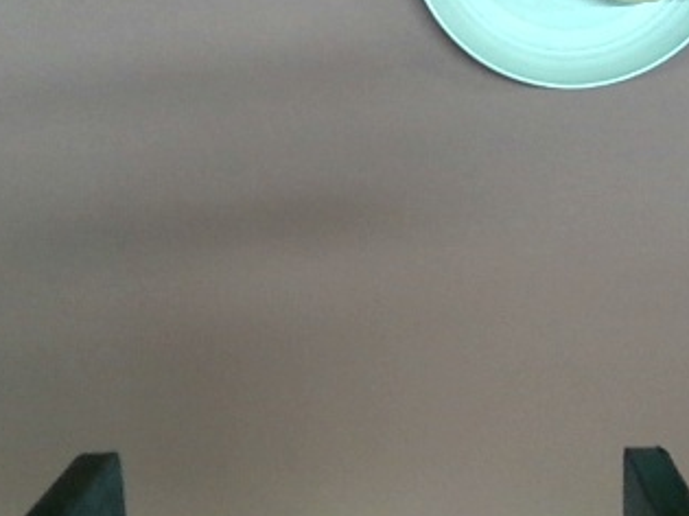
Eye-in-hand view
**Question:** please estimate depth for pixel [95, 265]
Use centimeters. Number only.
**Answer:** 66.6

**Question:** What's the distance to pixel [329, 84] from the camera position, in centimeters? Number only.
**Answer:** 59.3

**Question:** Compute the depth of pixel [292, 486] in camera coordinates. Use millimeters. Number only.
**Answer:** 719

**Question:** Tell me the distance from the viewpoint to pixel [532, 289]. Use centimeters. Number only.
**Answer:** 63.2

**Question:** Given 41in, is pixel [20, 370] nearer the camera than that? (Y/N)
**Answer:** Y

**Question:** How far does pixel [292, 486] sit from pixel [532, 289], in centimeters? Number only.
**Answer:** 25.7

